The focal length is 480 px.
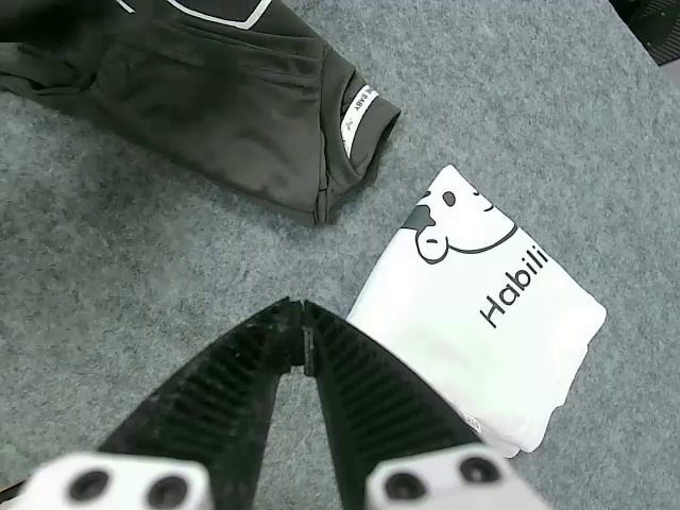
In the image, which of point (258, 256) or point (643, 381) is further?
point (643, 381)

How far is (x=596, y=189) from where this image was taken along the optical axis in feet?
1.265

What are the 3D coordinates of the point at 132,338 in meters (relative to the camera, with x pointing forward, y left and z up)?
(0.271, 0.113, -0.050)

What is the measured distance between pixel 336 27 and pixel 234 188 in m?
0.130

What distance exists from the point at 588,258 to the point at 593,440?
0.141 meters

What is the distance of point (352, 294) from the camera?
0.311 m

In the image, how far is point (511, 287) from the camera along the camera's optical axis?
33.3 cm

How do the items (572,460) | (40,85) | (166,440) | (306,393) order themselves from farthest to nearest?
(572,460)
(306,393)
(40,85)
(166,440)

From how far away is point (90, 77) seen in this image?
0.258m

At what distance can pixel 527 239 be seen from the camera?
0.337 m

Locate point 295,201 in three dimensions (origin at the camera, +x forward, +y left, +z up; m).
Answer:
(0.279, 0.022, 0.028)

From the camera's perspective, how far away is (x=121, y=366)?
0.268m

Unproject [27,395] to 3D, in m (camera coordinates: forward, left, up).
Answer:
(0.253, 0.161, -0.077)

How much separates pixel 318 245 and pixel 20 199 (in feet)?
0.543

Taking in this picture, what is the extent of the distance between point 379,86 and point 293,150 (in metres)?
0.088

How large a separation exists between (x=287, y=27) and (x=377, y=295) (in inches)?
6.63

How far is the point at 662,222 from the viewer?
407mm

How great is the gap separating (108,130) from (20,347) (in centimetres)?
12.6

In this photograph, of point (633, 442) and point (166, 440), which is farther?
point (633, 442)

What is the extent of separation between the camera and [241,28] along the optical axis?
0.277 metres

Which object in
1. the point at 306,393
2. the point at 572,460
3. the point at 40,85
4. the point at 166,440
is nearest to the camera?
the point at 166,440

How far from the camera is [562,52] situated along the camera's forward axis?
37.7 cm

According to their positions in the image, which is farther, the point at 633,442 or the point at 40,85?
the point at 633,442
